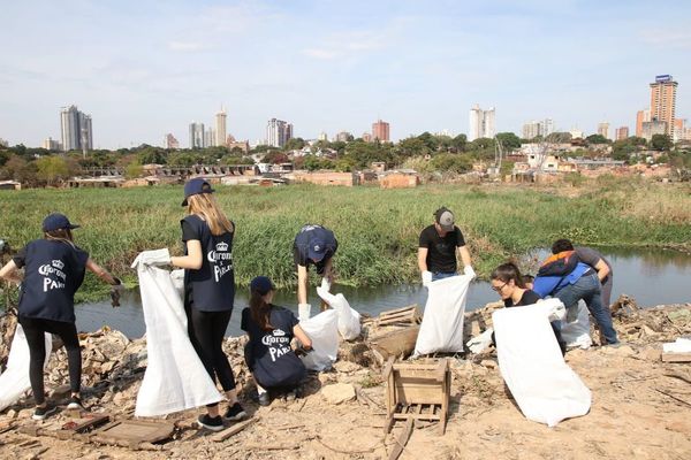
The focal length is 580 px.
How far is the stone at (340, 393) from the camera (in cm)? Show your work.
Endpoints: (322, 396), (355, 389)
Actual span ≈ 23.1 cm
Apparent span = √((355 − 322)² + (396 − 389)²) = 34 px
Distance from the camera = focal length × actual span / apparent span = 580 × 23.1 / 34 = 394.1 cm
